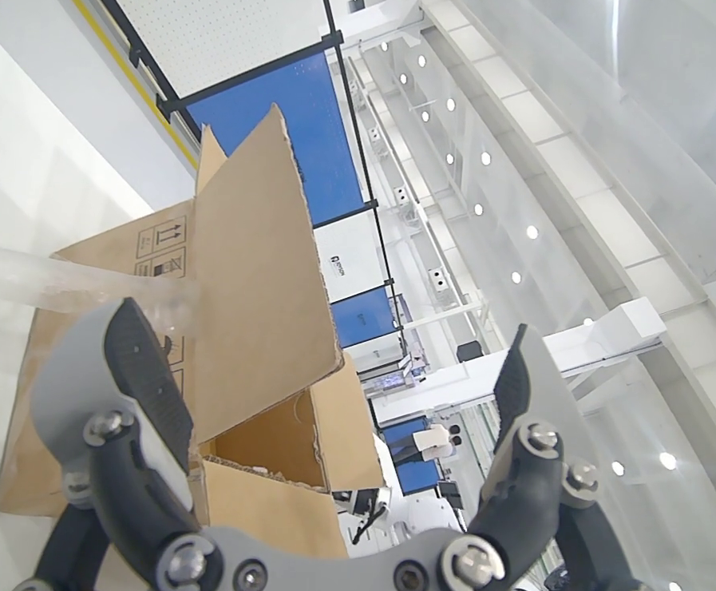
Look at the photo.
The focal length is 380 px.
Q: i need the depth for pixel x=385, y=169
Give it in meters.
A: Its depth is about 7.329 meters.
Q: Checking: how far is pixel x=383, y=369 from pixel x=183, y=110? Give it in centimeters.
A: roughly 453.0 centimeters
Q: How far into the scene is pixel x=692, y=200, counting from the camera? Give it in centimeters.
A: Somewhere near 427.5 centimeters.
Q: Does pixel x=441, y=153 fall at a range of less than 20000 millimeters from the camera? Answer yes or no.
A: yes
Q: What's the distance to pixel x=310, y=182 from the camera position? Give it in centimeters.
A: It's about 307.2 centimeters away.
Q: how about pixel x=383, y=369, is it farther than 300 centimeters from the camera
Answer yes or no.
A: yes
